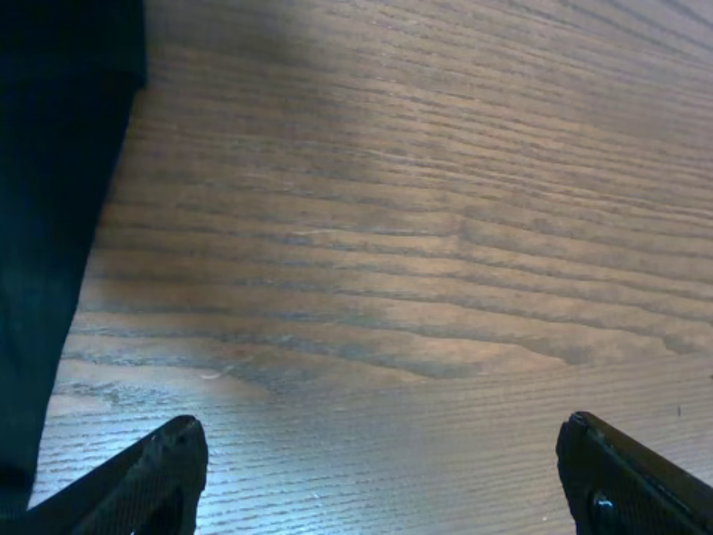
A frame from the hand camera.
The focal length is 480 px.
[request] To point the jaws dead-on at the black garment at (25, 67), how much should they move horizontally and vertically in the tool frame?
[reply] Left: 125 millimeters, up: 62 millimeters
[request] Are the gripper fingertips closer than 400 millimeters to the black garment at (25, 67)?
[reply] Yes
